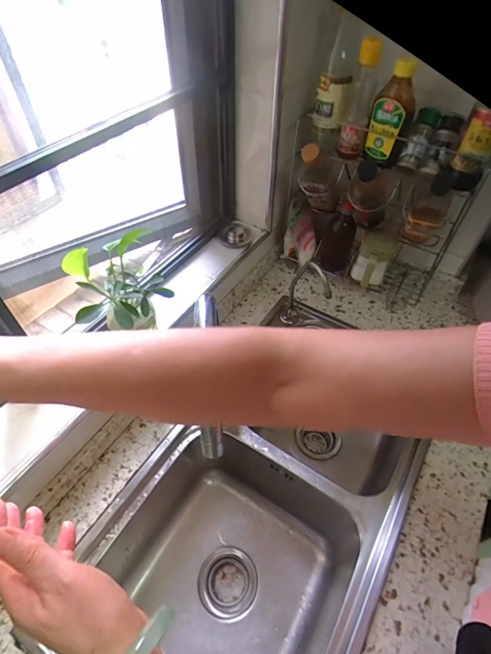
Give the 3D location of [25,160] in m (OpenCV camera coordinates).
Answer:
(-0.273, -0.206, 0.459)

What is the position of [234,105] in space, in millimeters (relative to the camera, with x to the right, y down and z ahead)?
(-21, -421, 706)

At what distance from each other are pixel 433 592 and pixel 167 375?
0.547 m

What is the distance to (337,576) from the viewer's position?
27.06 inches

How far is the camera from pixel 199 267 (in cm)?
78.0

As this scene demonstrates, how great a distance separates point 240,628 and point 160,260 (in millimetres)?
725

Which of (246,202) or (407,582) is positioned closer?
(407,582)

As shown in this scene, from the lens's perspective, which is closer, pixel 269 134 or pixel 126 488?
pixel 126 488

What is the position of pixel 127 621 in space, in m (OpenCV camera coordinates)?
(-0.075, 0.189, 0.237)

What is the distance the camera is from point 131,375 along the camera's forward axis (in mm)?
249

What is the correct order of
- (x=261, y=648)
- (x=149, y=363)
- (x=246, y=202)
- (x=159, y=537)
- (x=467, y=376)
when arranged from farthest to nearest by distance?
(x=246, y=202) → (x=159, y=537) → (x=261, y=648) → (x=149, y=363) → (x=467, y=376)

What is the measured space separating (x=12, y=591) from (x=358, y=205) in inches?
28.92

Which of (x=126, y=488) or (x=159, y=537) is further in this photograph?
(x=159, y=537)

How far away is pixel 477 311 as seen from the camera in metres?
0.859

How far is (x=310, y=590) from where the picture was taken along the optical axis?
0.681 metres

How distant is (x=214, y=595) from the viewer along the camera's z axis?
2.298 feet

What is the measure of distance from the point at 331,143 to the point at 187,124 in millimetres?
283

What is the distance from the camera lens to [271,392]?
0.261 meters

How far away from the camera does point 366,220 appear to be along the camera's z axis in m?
0.784

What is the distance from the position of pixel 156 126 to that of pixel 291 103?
0.929 ft

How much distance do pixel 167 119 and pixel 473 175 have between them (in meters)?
0.579

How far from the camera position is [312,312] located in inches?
33.75

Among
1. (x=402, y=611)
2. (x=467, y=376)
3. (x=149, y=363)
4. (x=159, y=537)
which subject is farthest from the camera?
(x=159, y=537)
